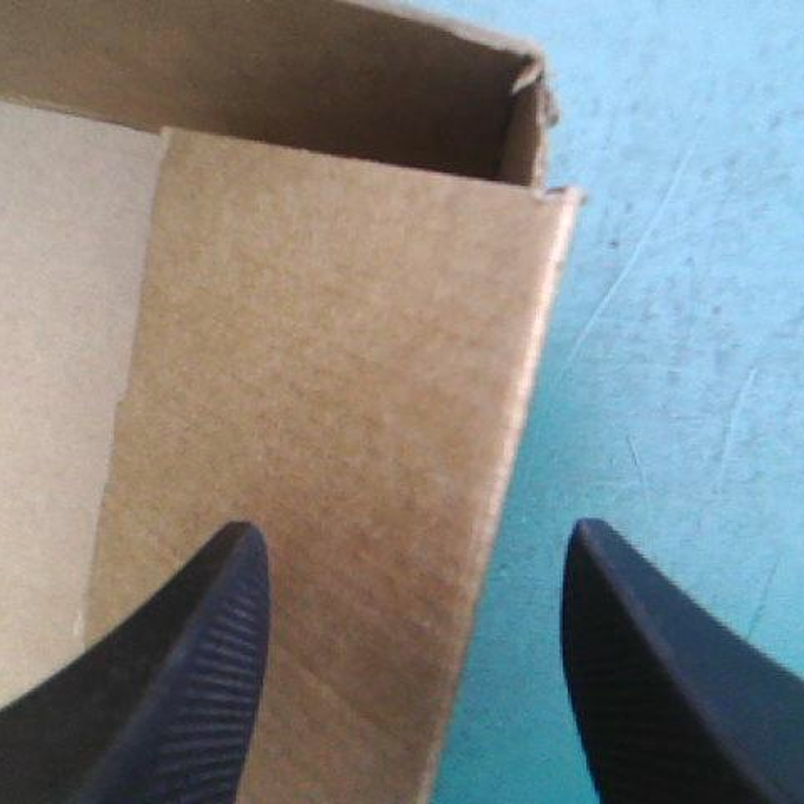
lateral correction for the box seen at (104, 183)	left
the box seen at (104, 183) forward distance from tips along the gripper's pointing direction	12 cm
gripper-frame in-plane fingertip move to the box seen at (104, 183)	left: 8 cm, then up: 4 cm
